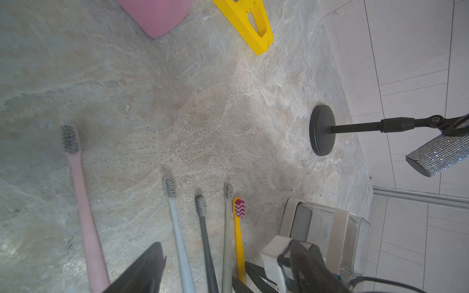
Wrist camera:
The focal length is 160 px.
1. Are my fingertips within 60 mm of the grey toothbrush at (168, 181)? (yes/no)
no
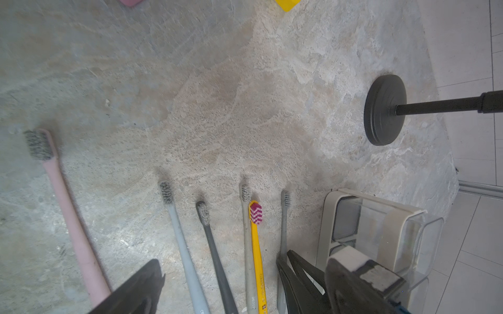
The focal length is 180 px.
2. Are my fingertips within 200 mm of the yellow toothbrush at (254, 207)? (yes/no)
yes
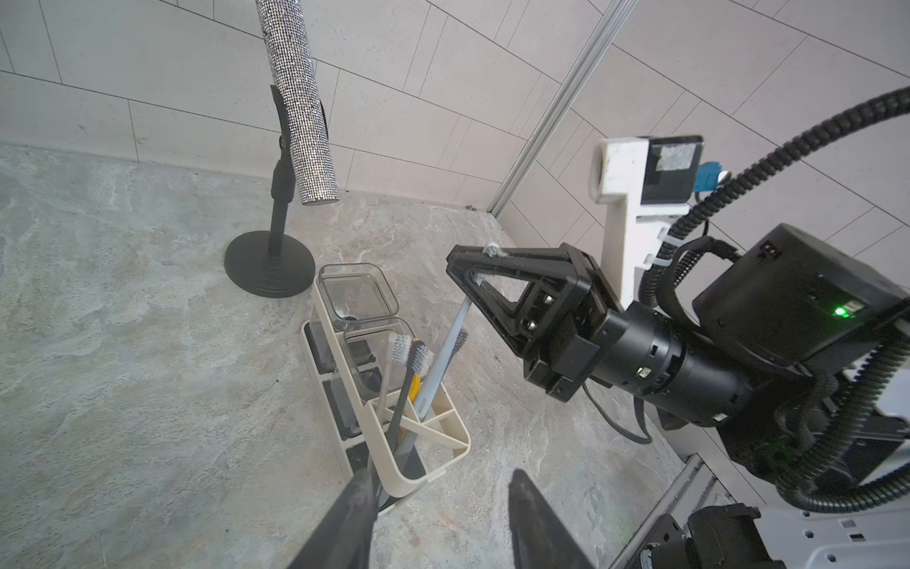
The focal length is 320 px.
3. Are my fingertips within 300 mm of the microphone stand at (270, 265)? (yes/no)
no
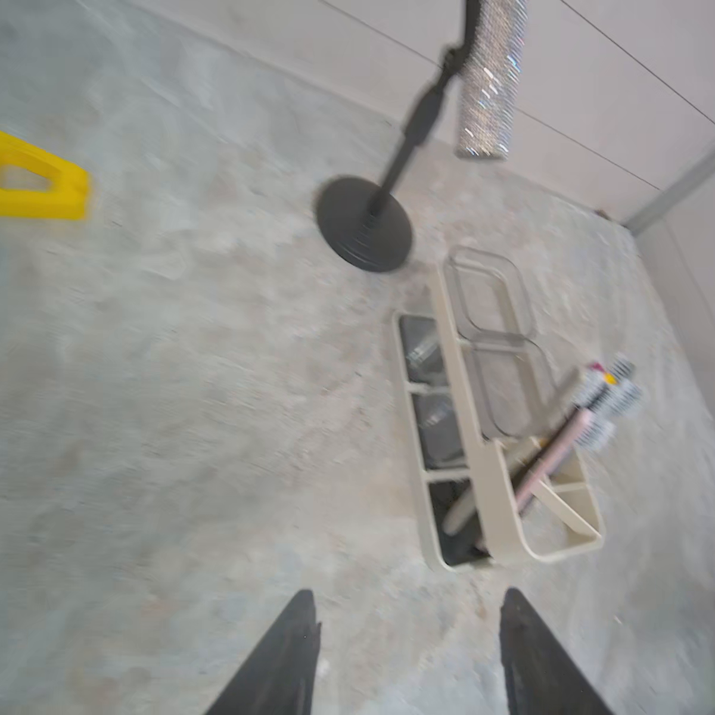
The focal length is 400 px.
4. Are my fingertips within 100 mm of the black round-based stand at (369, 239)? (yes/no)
no
